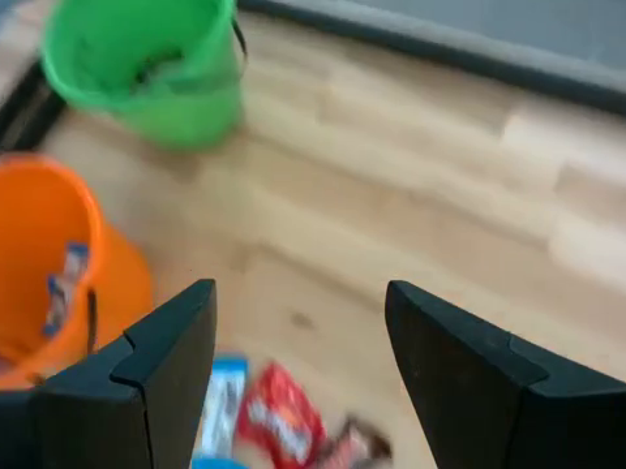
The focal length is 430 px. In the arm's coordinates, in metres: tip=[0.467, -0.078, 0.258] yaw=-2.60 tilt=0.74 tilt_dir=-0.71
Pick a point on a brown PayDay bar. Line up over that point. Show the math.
Brown PayDay bar: pixel (360, 448)
Spot straight below the gripper: (374, 355)
Offset right in the picture ≈ -0.015 m
Offset up in the picture ≈ -0.067 m
Picture right, in the arm's axes = (cos(yaw), sin(yaw)) = (cos(-2.60), sin(-2.60)) = (-0.857, -0.516)
Picture up, in the arm's axes = (-sin(yaw), cos(yaw)) = (0.516, -0.857)
Move = offset right * picture right + offset up * picture up = -0.015 * (-0.857, -0.516) + (-0.067) * (0.516, -0.857) = (-0.022, 0.065) m
Goal = tip + move = (0.467, -0.078) + (-0.022, 0.065) = (0.445, -0.013) m
Length of the move = sqrt((-0.022)^2 + 0.065^2) = 0.069 m
Already lined up (within 0.02 m)? 0.069 >= 0.02, so no
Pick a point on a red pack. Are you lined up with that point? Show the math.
Red pack: pixel (279, 421)
Spot straight below the gripper: (374, 355)
Offset right in the picture ≈ -0.074 m
Offset up in the picture ≈ -0.050 m
Picture right, in the arm's axes = (cos(yaw), sin(yaw)) = (cos(-2.60), sin(-2.60)) = (-0.857, -0.516)
Picture up, in the arm's axes = (-sin(yaw), cos(yaw)) = (0.516, -0.857)
Move = offset right * picture right + offset up * picture up = -0.074 * (-0.857, -0.516) + (-0.050) * (0.516, -0.857) = (0.038, 0.081) m
Goal = tip + move = (0.467, -0.078) + (0.038, 0.081) = (0.505, 0.003) m
Length of the move = sqrt(0.038^2 + 0.081^2) = 0.089 m
Lined up (within 0.02 m)? 0.089 >= 0.02, so no
